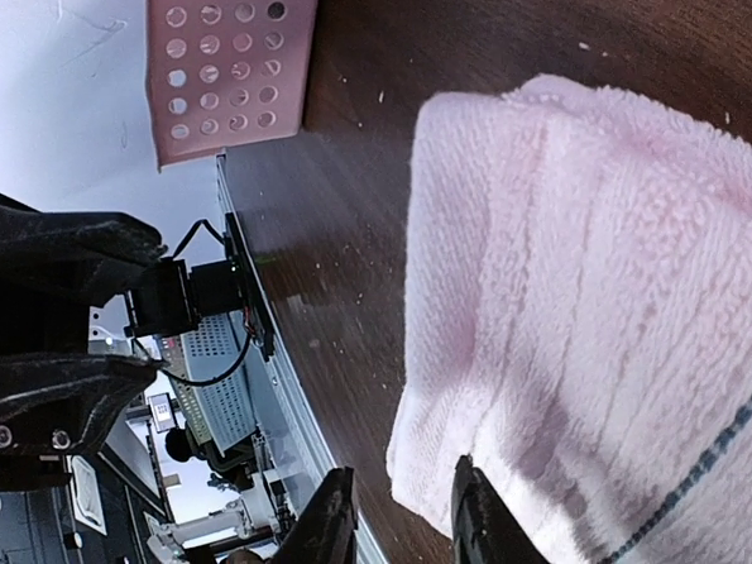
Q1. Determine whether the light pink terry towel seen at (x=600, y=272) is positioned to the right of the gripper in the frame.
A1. Yes.

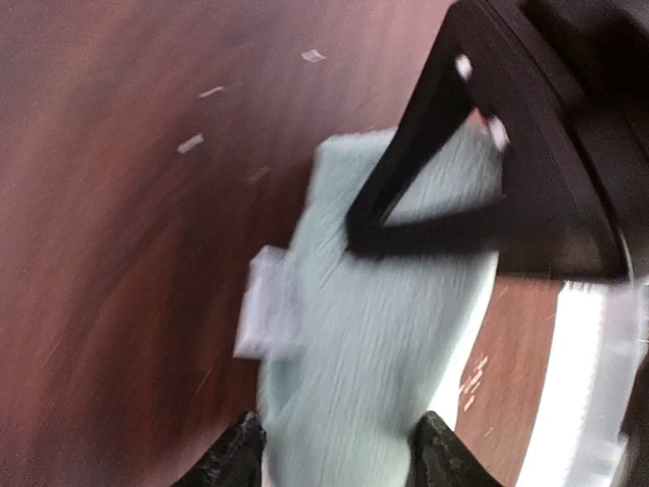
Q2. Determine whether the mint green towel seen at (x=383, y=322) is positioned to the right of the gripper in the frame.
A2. Yes.

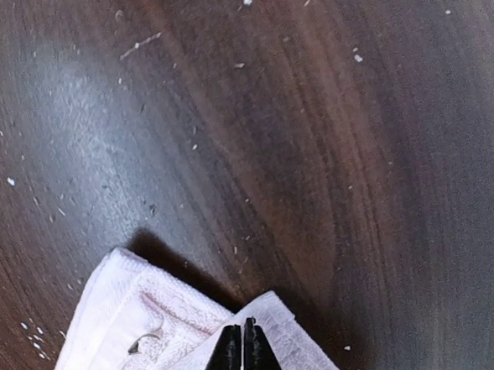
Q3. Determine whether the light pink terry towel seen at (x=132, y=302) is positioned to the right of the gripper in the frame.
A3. No.

